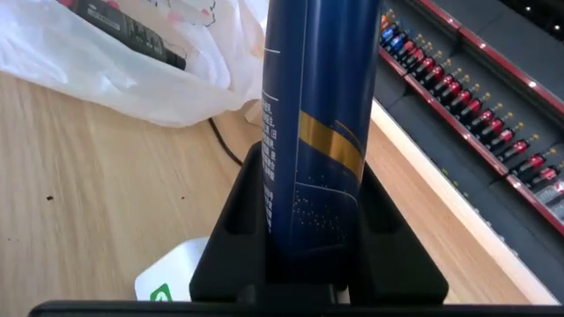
Point to the bag.
Answer:
column 132, row 79
For this image, determine the depth of the point at column 546, row 259.
Answer:
1508 millimetres
Checking: how far is the bottle at column 123, row 32 from my camera right now?
Answer:
328 millimetres
